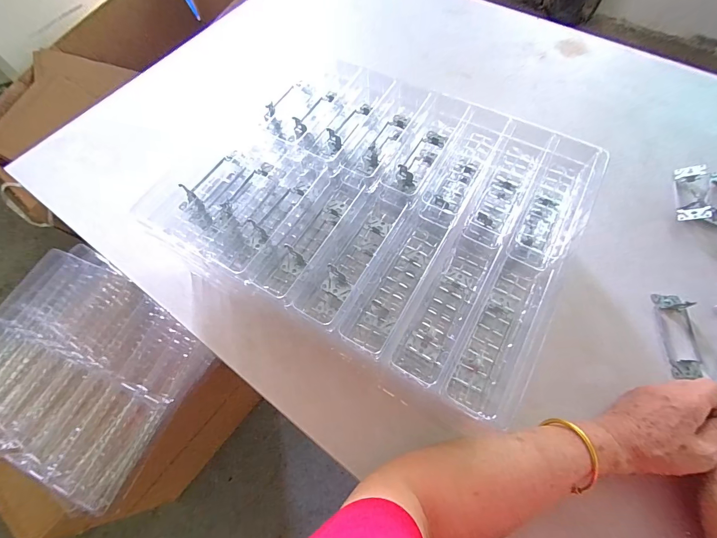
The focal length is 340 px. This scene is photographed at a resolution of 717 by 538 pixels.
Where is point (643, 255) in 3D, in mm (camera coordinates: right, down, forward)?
(411, -19, 487)

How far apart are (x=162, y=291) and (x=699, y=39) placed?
2.86 metres

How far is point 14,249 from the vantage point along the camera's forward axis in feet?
4.89

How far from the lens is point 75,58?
1218mm

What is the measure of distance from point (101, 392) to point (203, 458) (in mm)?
516

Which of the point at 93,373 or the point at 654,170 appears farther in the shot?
the point at 93,373

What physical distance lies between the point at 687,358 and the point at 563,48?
1.988 ft

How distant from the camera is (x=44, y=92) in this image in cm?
117.9

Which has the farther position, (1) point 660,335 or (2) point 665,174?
(2) point 665,174

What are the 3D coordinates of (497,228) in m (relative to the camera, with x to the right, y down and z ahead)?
(0.156, -0.045, 0.380)

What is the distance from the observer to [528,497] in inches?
12.56

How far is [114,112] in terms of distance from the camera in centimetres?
63.9

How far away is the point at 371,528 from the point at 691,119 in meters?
0.79

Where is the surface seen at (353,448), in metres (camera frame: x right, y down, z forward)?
(-0.006, 0.213, 0.402)

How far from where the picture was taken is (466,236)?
0.37m

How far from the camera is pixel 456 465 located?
321 millimetres

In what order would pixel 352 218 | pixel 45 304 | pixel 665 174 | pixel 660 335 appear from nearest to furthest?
pixel 352 218 < pixel 660 335 < pixel 665 174 < pixel 45 304

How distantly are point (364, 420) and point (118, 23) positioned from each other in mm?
1652

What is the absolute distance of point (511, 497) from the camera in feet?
1.04

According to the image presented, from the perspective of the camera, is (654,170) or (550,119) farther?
(550,119)

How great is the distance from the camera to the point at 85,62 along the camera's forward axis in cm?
124.9

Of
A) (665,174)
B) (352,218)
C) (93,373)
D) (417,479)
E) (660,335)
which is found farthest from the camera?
(93,373)

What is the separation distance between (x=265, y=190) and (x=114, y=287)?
55.6cm
